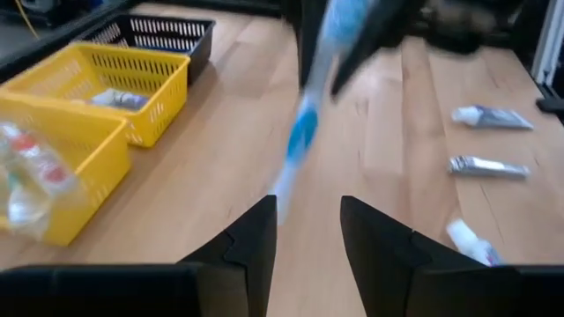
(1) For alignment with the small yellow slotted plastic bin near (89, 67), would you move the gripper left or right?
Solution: Left.
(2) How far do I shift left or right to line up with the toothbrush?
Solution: Right by 0.9 inches.
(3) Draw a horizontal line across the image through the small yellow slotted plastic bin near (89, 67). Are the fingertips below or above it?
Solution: Below.
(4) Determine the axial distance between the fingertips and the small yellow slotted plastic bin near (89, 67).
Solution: 11.1 inches.
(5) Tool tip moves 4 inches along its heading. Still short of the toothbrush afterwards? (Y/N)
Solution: N.
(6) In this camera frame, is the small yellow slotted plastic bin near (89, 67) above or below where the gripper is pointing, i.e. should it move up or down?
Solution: Up.
